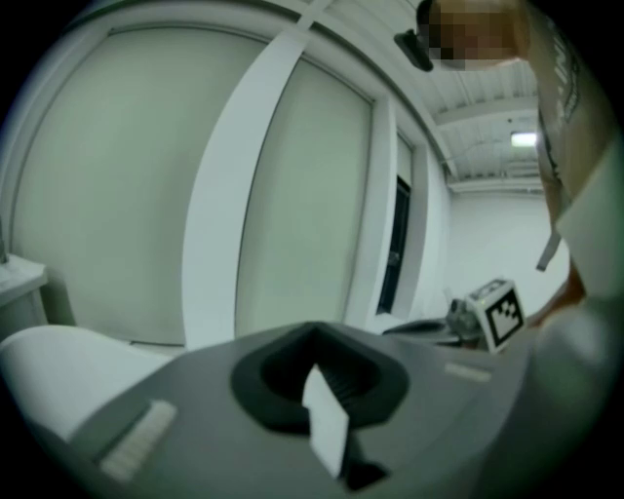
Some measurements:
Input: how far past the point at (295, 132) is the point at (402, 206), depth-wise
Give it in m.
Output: 0.778 metres
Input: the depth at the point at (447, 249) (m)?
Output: 2.043 metres
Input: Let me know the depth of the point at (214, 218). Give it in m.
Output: 0.462 metres
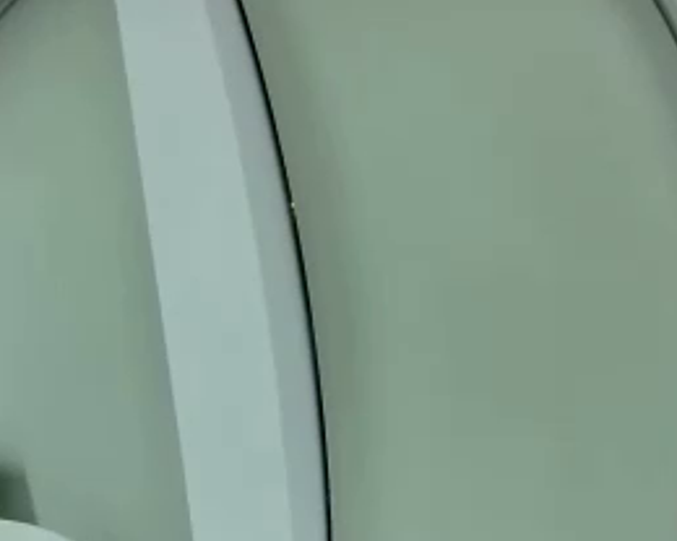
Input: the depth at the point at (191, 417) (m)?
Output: 0.602 metres
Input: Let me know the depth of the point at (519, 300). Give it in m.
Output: 0.672 metres
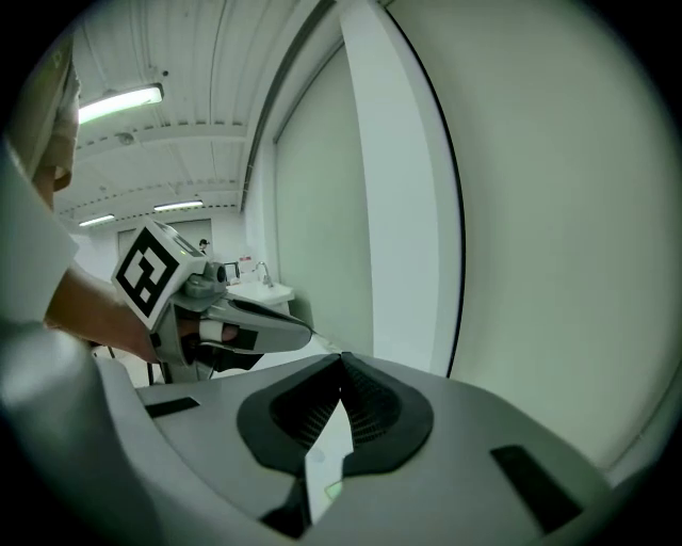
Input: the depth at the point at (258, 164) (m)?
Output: 1.680 metres
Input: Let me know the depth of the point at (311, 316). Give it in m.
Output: 1.216 metres
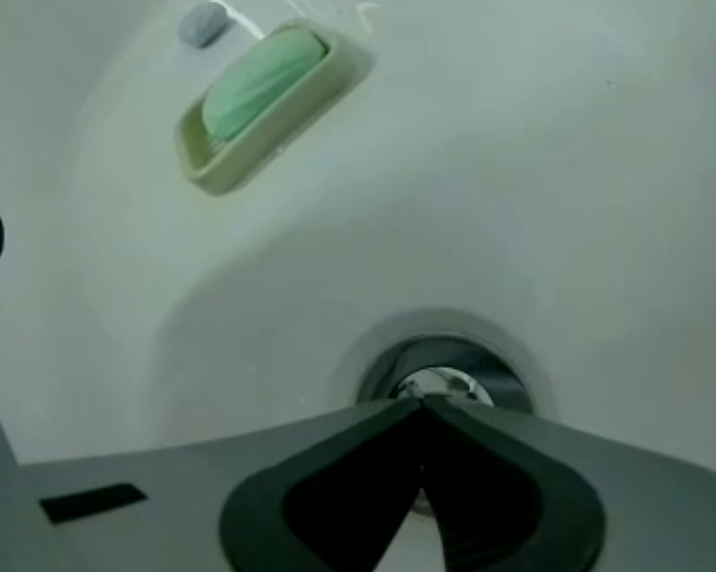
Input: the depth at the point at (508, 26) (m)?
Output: 0.123 metres
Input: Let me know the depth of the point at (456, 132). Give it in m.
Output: 0.132 metres
